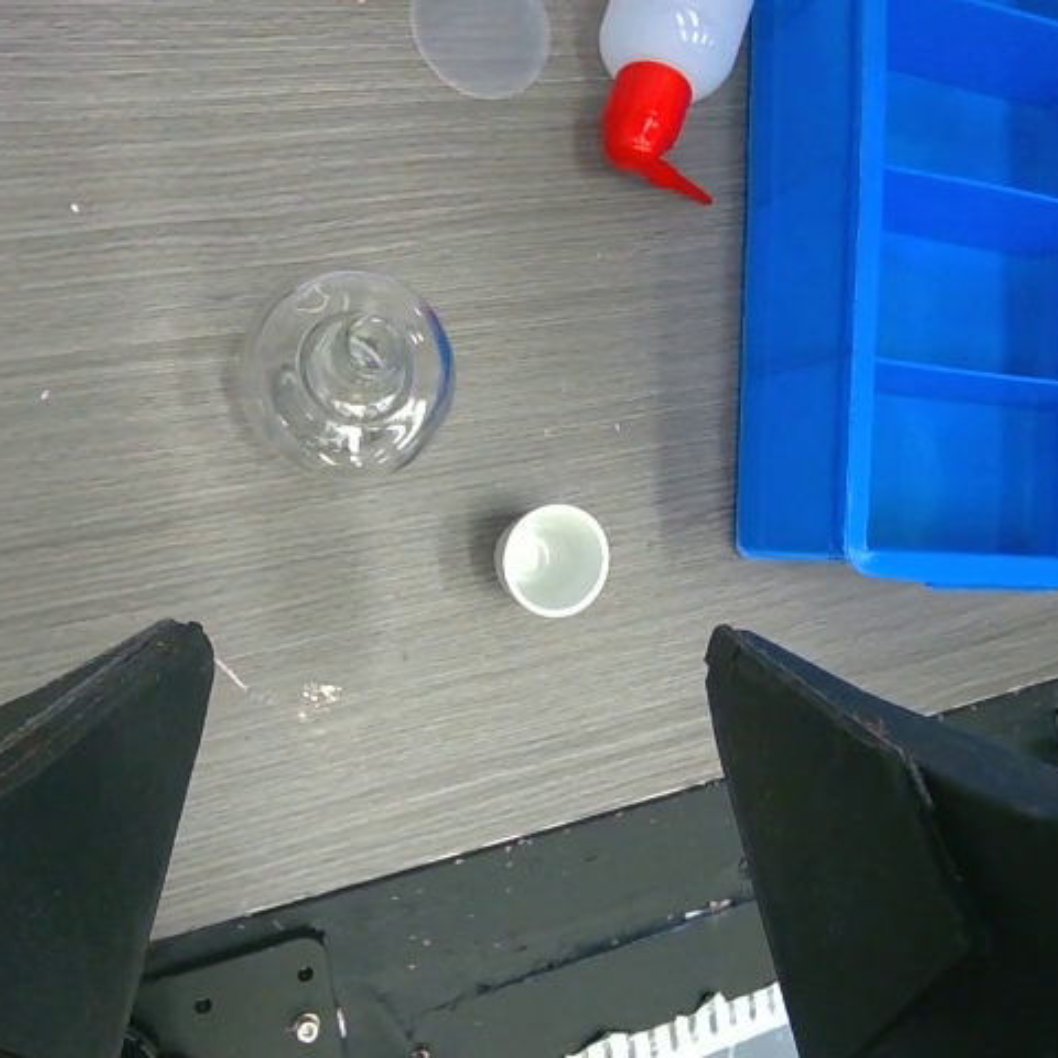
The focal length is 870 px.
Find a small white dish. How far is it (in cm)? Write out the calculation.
Pixel: (554, 552)
Edges: (516, 600), (595, 520)
Size in the image = √((595 - 516)² + (600 - 520)²) = 112 px
Physical size ≈ 4.6 cm
Depth = focal length · physical size / size in the image = 870 · 4.6 / 112 = 35.7 cm
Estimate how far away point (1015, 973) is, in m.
0.07
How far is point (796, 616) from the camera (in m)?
0.42
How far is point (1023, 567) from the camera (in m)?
0.36
